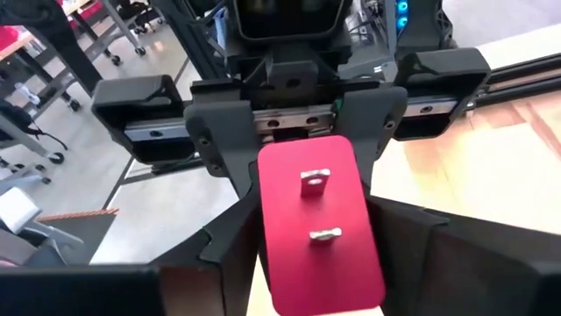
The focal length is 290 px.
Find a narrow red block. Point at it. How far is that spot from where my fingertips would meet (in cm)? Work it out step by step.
Where the fingertips would meet: pixel (306, 205), depth ≈ 10.9 cm
Narrow red block: pixel (324, 272), depth ≈ 7.6 cm
Ahead = object depth - fingertip depth = 7.6 - 10.9 = -3.3 cm
Right of the fingertips ≈ 0.2 cm
Down from the fingertips ≈ 1.3 cm
Total distance = sqrt(ahead^2 + right^2 + down^2) = sqrt((-3.3)^2 + 0.2^2 + 1.3^2) = 3.6 cm
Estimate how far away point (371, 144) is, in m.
0.14
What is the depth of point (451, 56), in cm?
12.9
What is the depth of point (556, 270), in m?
0.04
